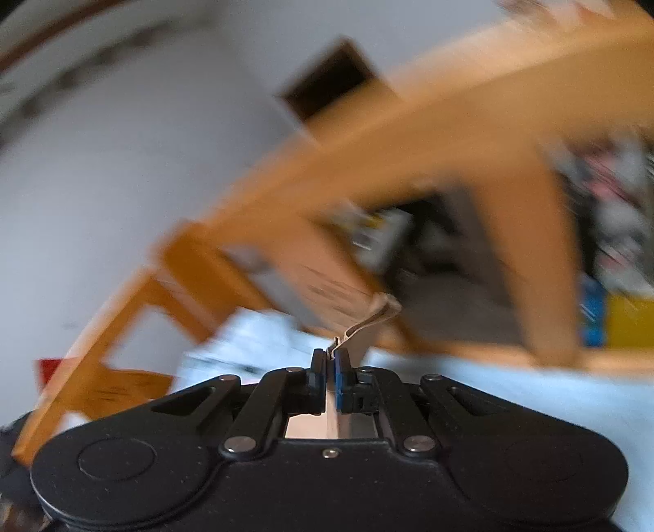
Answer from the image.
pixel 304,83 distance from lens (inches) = 86.3
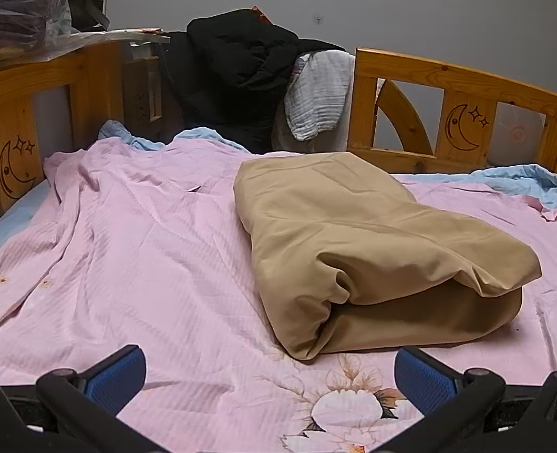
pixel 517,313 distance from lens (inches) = 14.1
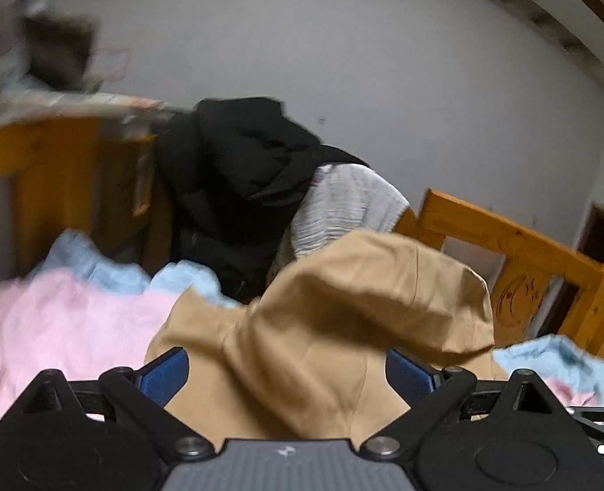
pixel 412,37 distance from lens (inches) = 69.9
